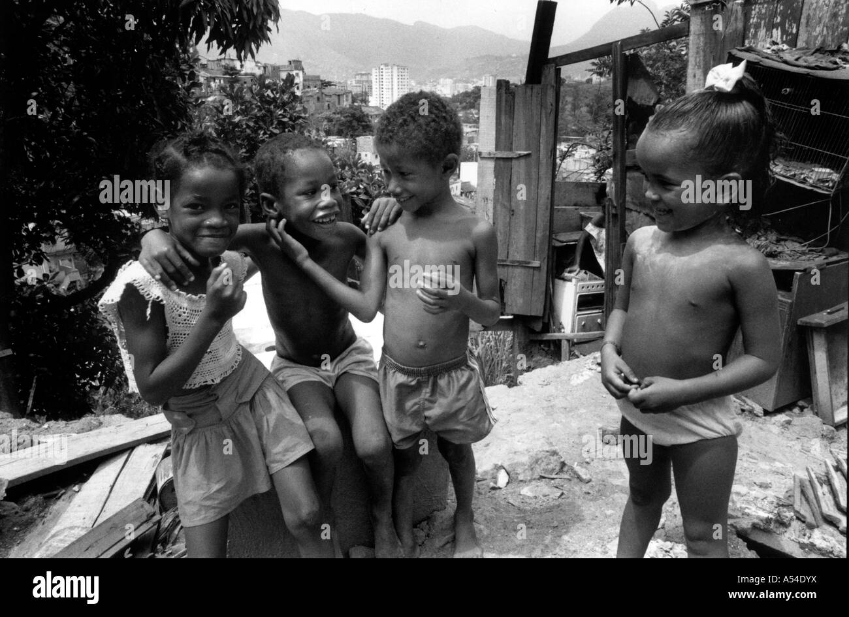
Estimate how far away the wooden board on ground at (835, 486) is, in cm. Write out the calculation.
Endpoints: (829, 460), (843, 512)
Real size ≈ 26.2 cm
Size in pixels = √((843 - 829)² + (512 - 460)²) = 54 px
Focal length ≈ 610 px
Depth = focal length × real size / size in pixels = 610 × 26.2 / 54 = 296.0 cm
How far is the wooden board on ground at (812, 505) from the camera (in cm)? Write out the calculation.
Endpoints: (799, 477), (817, 527)
Real size ≈ 26.0 cm
Size in pixels = √((817 - 799)² + (527 - 477)²) = 53 px
Depth = focal length × real size / size in pixels = 610 × 26.0 / 53 = 299.2 cm
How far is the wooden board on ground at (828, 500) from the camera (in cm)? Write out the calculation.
Endpoints: (807, 467), (843, 534)
Real size ≈ 36.2 cm
Size in pixels = √((843 - 807)² + (534 - 467)²) = 76 px
Depth = focal length × real size / size in pixels = 610 × 36.2 / 76 = 290.6 cm
